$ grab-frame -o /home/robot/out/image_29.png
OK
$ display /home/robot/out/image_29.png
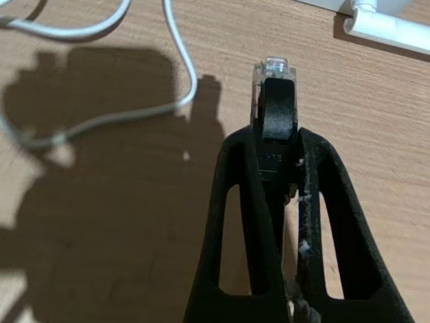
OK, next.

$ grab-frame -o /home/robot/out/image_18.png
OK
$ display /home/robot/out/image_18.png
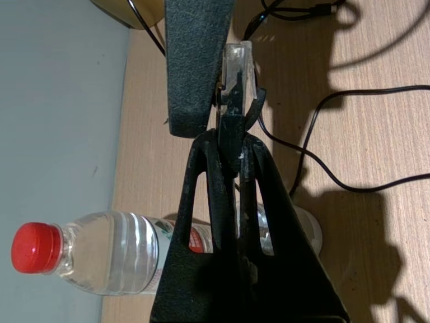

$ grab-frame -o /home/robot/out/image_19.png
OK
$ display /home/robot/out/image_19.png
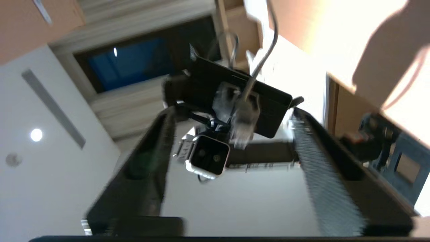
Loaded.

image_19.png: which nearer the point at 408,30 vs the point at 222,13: the point at 408,30
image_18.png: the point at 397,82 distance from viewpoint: 32.3 cm
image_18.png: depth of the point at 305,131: 36.6 cm
